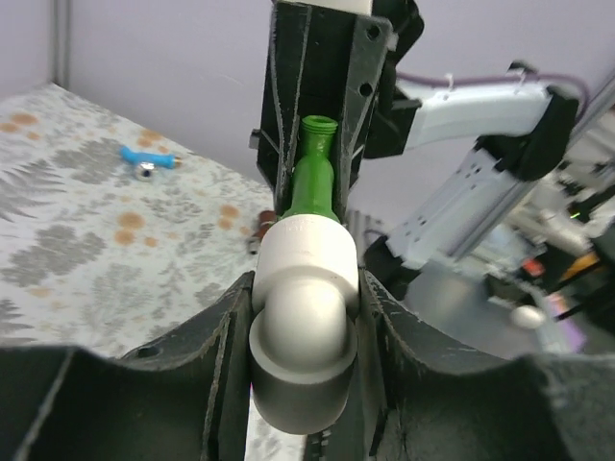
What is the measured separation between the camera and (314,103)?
0.792ft

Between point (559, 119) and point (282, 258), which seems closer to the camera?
point (282, 258)

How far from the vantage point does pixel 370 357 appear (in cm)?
9.6

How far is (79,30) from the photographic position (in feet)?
2.53

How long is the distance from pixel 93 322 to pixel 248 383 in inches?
17.56

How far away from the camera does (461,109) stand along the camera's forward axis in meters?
0.39

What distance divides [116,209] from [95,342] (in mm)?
245

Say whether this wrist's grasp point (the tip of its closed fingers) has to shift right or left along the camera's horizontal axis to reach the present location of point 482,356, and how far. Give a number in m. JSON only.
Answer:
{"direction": "right", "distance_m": 0.033}

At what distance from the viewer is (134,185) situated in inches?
26.55

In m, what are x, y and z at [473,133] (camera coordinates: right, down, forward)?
(0.182, -0.111, 0.426)

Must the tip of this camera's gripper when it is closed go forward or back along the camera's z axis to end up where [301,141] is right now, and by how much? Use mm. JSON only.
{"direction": "forward", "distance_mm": 62}

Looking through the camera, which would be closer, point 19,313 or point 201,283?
point 19,313

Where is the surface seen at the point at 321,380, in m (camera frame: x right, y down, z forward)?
(0.002, 0.042, 0.106)

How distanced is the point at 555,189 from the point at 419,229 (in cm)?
111.9

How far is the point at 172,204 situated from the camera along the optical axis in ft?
2.24

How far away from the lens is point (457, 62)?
0.71 meters

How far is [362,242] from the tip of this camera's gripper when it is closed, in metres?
0.71

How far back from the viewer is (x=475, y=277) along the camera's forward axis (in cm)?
93.4

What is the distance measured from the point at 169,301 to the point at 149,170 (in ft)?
0.88

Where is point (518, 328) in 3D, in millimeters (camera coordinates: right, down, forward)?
(465, 221, 846)

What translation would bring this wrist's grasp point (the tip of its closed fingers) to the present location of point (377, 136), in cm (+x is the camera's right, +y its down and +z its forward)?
(6.0, -10.6, 19.5)

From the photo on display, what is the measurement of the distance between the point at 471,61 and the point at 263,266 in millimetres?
740

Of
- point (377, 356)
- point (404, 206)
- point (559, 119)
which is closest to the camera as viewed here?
point (377, 356)

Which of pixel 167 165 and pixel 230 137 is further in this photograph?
pixel 230 137

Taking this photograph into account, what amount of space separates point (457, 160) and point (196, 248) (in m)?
0.58

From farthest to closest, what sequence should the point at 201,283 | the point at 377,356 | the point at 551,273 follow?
the point at 551,273 > the point at 201,283 > the point at 377,356

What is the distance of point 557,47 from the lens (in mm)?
673
